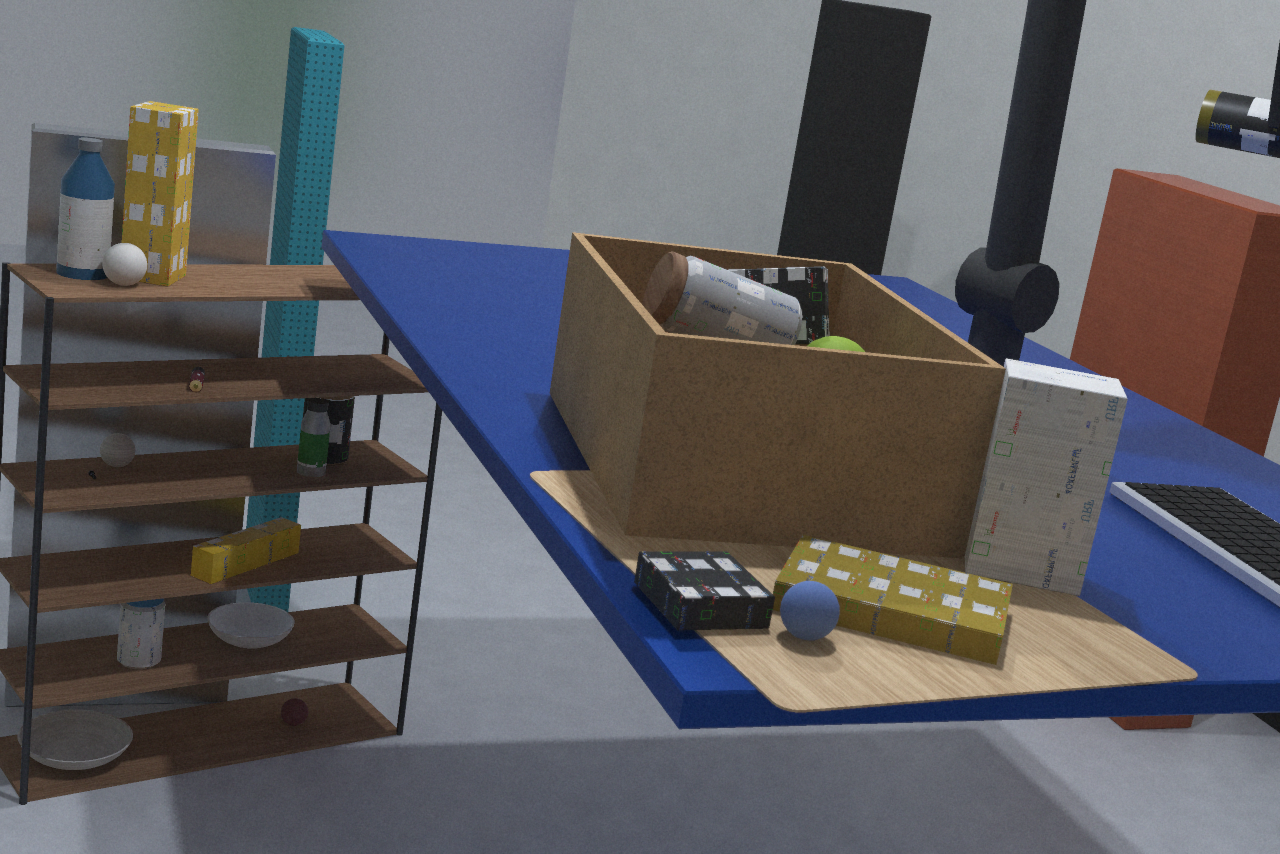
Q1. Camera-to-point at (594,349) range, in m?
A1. 1.55

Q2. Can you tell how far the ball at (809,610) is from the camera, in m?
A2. 1.20

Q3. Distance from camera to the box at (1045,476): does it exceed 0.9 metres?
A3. yep

